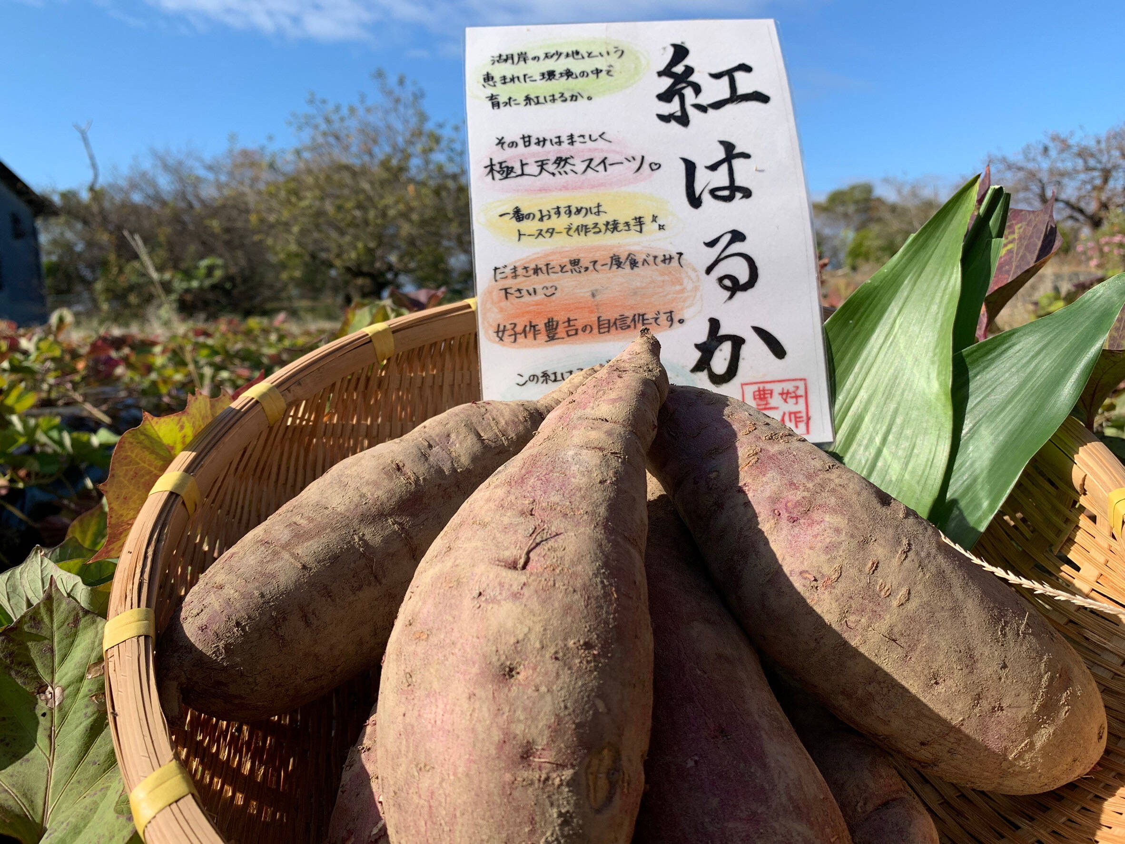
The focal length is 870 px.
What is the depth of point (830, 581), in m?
0.274
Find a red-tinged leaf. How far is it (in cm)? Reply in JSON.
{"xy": [149, 463], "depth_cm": 35.5}
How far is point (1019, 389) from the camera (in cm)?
35.1
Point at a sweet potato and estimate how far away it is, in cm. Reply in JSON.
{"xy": [875, 607], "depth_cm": 27.0}
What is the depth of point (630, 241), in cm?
40.5
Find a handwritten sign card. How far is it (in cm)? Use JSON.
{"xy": [645, 210], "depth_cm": 40.6}
